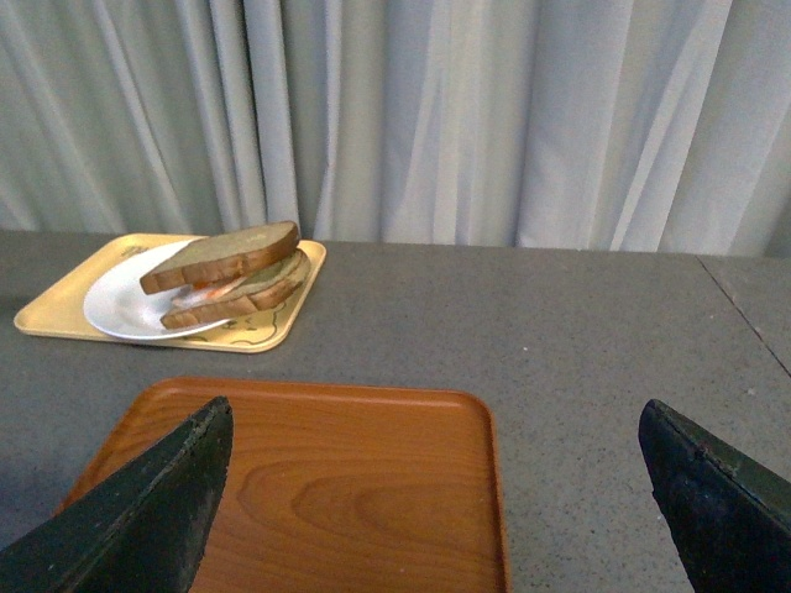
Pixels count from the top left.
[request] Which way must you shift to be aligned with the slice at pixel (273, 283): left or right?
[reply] left
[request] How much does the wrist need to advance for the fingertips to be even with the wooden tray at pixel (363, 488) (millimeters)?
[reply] approximately 167 mm
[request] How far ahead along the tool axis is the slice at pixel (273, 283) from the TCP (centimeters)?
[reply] approximately 33.9 cm
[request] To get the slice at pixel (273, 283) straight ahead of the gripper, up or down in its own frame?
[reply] down
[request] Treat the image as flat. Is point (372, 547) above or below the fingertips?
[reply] below
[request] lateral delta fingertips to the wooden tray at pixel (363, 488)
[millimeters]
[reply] 32 mm left
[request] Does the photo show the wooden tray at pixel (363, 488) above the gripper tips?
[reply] no
